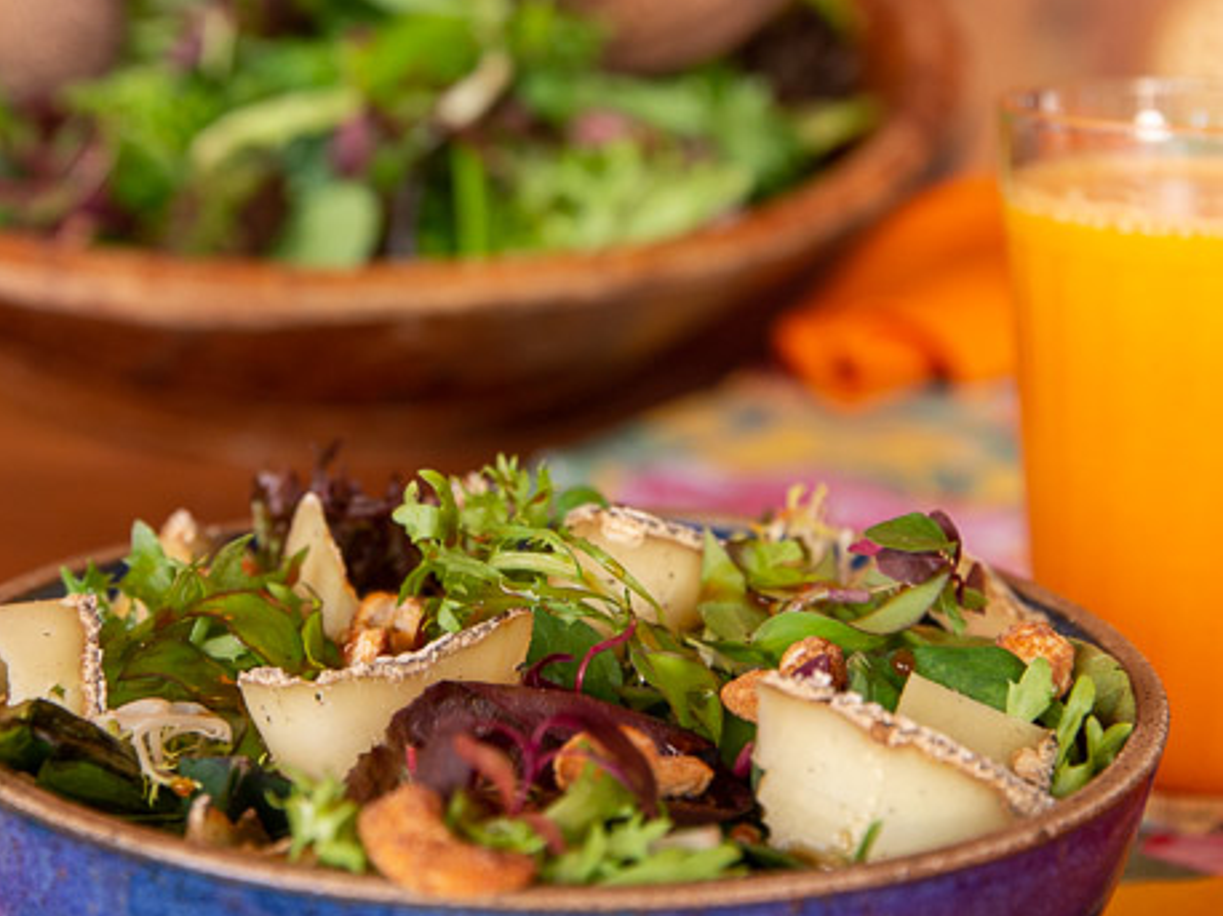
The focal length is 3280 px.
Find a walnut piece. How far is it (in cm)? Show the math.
Location: (433, 850)
Endpoints: (359, 813), (524, 887)
Size in the image = √((524 − 359)² + (887 − 813)²) = 181 px
Physical size ≈ 2.4 cm
Depth = focal length × physical size ÷ size in the image = 3280 × 2.4 ÷ 181 = 43.5 cm
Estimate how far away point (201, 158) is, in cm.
81.6
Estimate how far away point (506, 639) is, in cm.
48.3
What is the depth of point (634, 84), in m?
0.91
